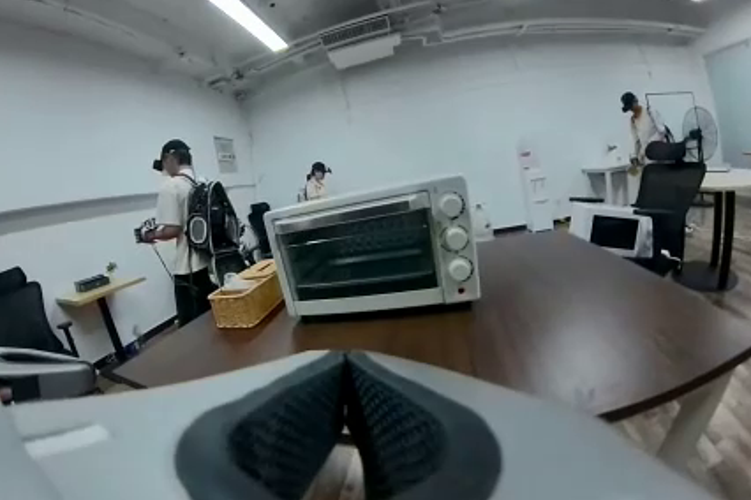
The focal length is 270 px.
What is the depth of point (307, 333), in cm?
55.5
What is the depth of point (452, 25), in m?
3.060
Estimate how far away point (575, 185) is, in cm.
314.9
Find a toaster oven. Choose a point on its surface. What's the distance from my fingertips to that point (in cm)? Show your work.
Where the fingertips would meet: at (331, 346), depth ≈ 10.7 cm
Toaster oven: at (372, 245), depth ≈ 53.7 cm
Ahead = object depth - fingertip depth = 53.7 - 10.7 = 43.0 cm
Right of the fingertips ≈ 5.8 cm
Down from the fingertips ≈ -0.5 cm
Distance = √(ahead² + right² + down²) = √(43.0² + 5.8² + (-0.5)²) = 43.4 cm
